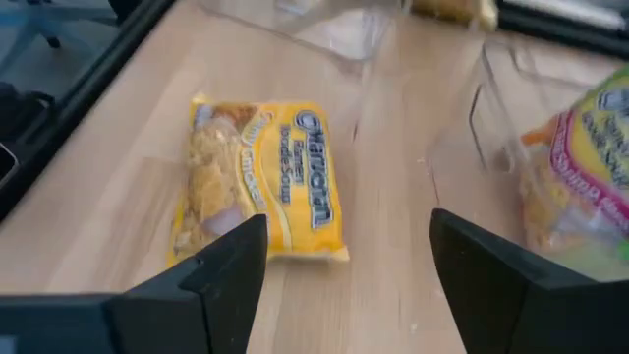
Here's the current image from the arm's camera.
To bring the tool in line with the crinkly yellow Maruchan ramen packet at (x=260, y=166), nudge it left.
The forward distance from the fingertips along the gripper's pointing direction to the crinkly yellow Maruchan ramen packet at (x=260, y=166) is 10.8 cm.
